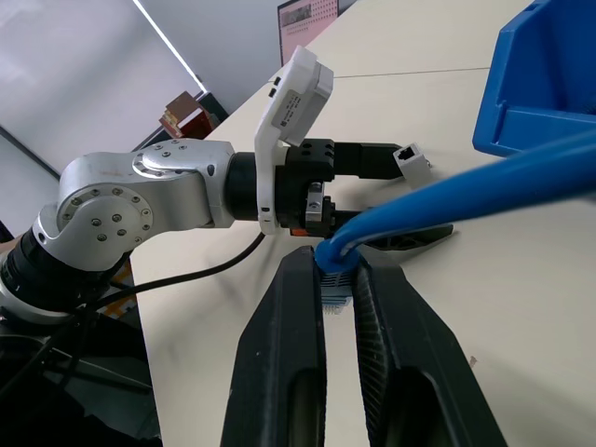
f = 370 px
1. Find the distance between the surface at (257, 334) and the camera.
In this image, the depth of the surface at (257, 334) is roughly 6.5 centimeters.
2. Find the distance between the surface at (38, 268) and the camera.
In this image, the depth of the surface at (38, 268) is roughly 23.4 centimeters.
3. Find the distance between the surface at (15, 271) and the camera.
In this image, the depth of the surface at (15, 271) is roughly 23.8 centimeters.
4. Find the distance between the surface at (278, 304) and the camera.
In this image, the depth of the surface at (278, 304) is roughly 6.9 centimeters.
